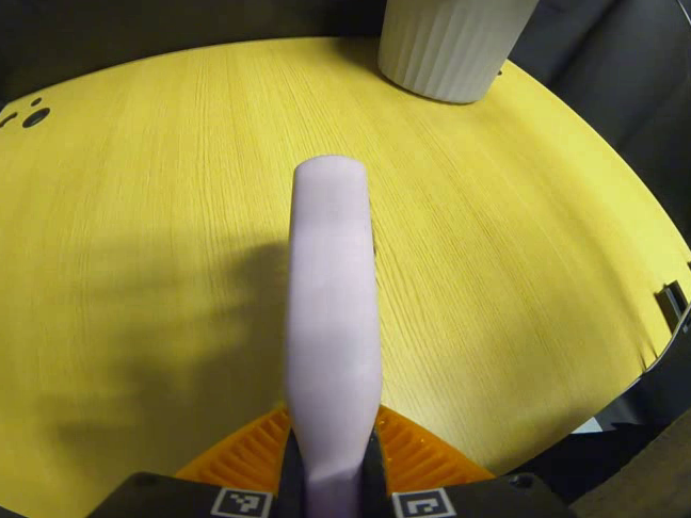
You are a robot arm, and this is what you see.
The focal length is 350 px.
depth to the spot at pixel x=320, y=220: 0.13 metres.
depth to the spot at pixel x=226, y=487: 0.07 metres.
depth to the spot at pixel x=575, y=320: 0.25 metres.
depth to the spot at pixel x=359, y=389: 0.11 metres.
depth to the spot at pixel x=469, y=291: 0.25 metres.
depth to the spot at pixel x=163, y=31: 0.35 metres.
